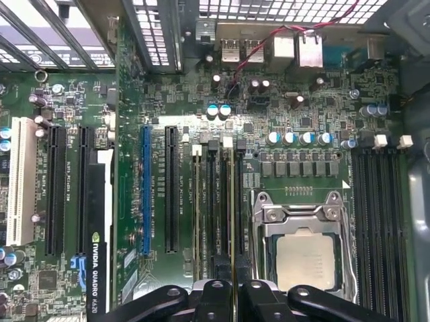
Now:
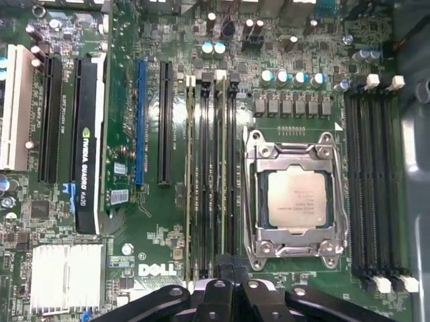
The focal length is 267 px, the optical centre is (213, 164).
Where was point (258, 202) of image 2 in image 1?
[266, 267]
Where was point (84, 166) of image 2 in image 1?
[95, 272]
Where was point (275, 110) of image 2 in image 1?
[283, 172]
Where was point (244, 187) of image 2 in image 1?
[252, 250]
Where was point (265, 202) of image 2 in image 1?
[274, 267]
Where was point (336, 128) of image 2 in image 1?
[344, 186]
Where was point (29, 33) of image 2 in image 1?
[32, 102]
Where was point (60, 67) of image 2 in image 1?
[64, 134]
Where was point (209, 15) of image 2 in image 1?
[214, 76]
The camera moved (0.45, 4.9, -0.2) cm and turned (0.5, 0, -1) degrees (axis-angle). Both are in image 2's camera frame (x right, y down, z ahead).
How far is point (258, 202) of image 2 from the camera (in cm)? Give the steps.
Match in image 1: (266, 267)
Lens distortion: small
Corrected for the turn = (266, 267) rotated by (-0.5, 0, 1) degrees = (264, 271)
Disparity in y = 271 − 202 = 69 px
Pixels from centre = 271 − 164 = 107 px
Depth = (focal length × move down − pixels from centre × move ahead) ÷ disparity = (267 × 4.9 − 107 × (-0.2)) ÷ 69 = (1308.3 − (-21.4)) ÷ 69 = 1329.7 ÷ 69 = 19.3 cm
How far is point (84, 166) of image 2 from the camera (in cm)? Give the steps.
Match in image 1: (95, 272)
Lens distortion: small
Corrected for the turn = (95, 272) rotated by (-0.5, 0, 1) degrees = (93, 273)
Disparity in y = 273 − 166 = 107 px
Pixels from centre = 273 − 164 = 109 px
Depth = (focal length × move down − pixels from centre × move ahead) ÷ disparity = (267 × 4.9 − 109 × (-0.2)) ÷ 107 = (1308.3 − (-21.8)) ÷ 107 = 1330.1 ÷ 107 = 12.4 cm
